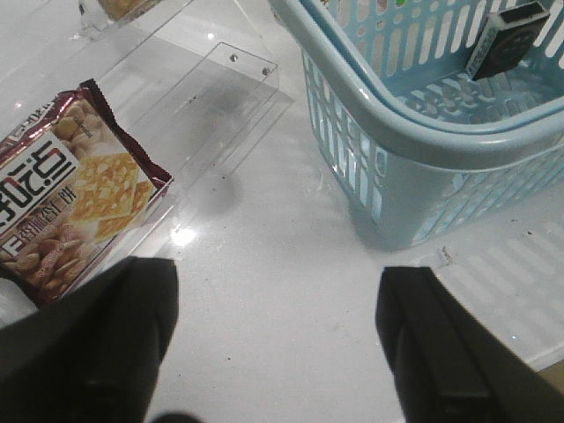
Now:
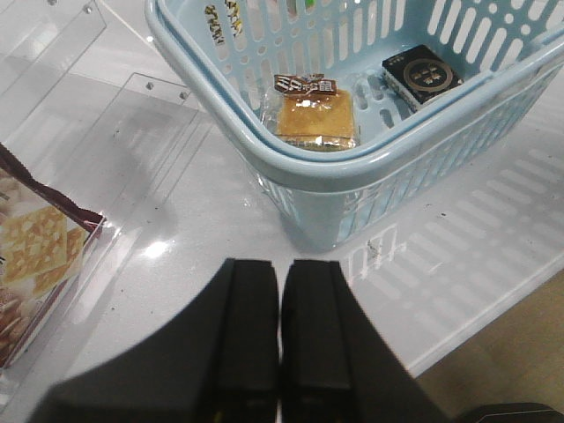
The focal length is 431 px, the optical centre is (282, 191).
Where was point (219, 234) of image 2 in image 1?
[284, 214]
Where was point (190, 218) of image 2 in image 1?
[256, 194]
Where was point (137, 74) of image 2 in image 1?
[223, 44]
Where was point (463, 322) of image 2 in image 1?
[539, 352]
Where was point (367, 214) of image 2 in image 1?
[452, 216]
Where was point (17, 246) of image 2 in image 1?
[89, 186]
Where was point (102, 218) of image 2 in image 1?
[171, 177]
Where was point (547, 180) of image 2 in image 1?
out of view
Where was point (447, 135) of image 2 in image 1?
out of view
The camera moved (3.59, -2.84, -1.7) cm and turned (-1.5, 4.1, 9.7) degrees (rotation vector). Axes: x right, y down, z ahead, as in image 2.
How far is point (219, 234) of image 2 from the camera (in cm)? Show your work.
Same point in image 1: (284, 214)
Lens distortion: small
Corrected for the turn = (284, 214) rotated by (1.5, -4.1, -9.7) degrees = (256, 205)
Shift in x = 256 − 219 = 37 px
Pixels from centre = 256 − 282 = -26 px
Depth = (focal length × move right − pixels from centre × move ahead) ÷ shift = (431 × 3.59 − (-26) × (-1.7)) ÷ 37 = (1547.29 − 44.2) ÷ 37 = 1503.09 ÷ 37 = 40.6 cm
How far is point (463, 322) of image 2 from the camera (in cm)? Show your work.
Same point in image 1: (539, 352)
Lens distortion: small
Corrected for the turn = (539, 352) rotated by (1.5, -4.1, -9.7) degrees = (518, 292)
Shift in x = 518 − 463 = 55 px
Pixels from centre = 518 − 282 = 236 px
Depth = (focal length × move right − pixels from centre × move ahead) ÷ shift = (431 × 3.59 − 236 × (-1.7)) ÷ 55 = (1547.29 − (-401.2)) ÷ 55 = 1948.49 ÷ 55 = 35.4 cm
